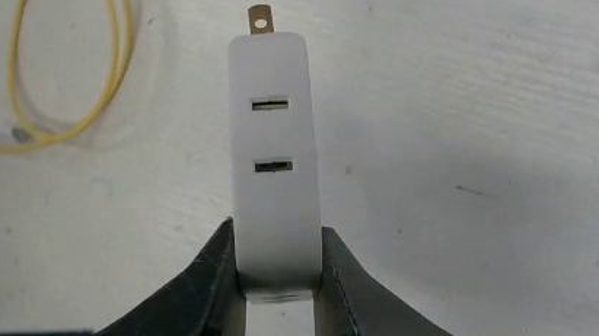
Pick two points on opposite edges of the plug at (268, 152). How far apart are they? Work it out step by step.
Actual size ≈ 1.6 cm
Endpoints: (232, 154), (315, 151)
Apparent size = √((315 - 232)² + (154 - 151)²) = 83 px
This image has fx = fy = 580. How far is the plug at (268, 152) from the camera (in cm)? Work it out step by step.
Distance from the camera = focal length · actual size / apparent size = 580 · 1.6 / 83 = 11.2 cm
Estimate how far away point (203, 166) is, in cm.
25.8
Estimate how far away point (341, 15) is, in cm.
23.4
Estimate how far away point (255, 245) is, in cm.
11.2
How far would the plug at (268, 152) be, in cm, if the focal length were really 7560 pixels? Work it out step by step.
Distance from the camera = focal length · actual size / apparent size = 7560 · 1.6 / 83 = 145.7 cm
